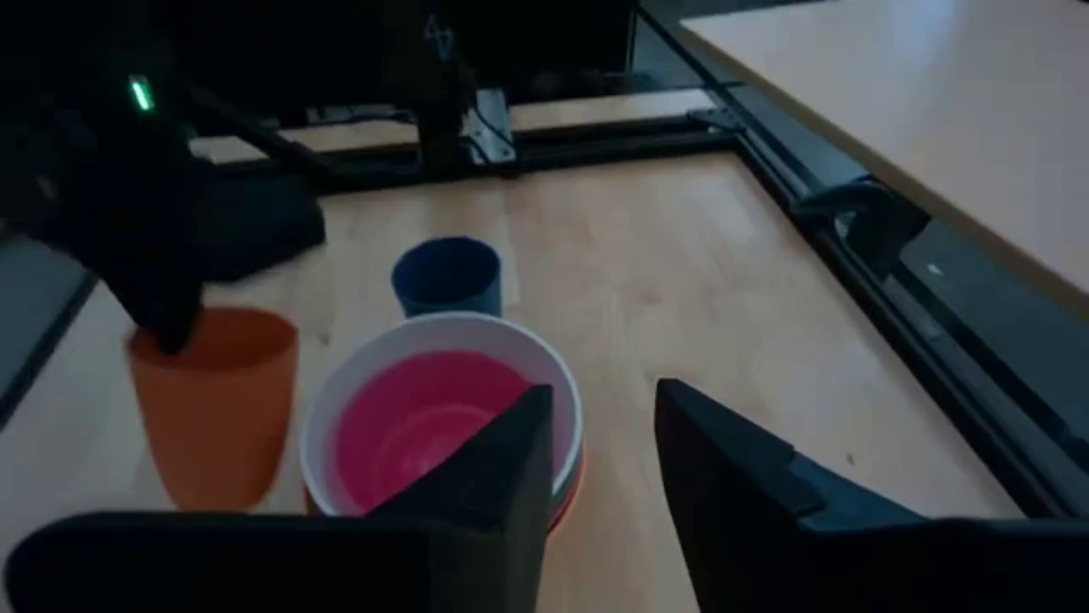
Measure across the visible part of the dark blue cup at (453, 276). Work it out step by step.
Actual span ≈ 7.5 cm
Edges: (392, 278), (500, 276)
Apparent span = √((500 − 392)² + (278 − 276)²) = 108 px
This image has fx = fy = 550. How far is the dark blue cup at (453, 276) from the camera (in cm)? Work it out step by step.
Depth = focal length × actual span / apparent span = 550 × 7.5 / 108 = 38.2 cm
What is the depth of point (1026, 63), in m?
0.81
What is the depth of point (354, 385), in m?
0.32
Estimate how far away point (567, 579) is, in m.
0.33
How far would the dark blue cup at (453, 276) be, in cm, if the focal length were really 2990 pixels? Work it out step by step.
Depth = focal length × actual span / apparent span = 2990 × 7.5 / 108 = 207.6 cm
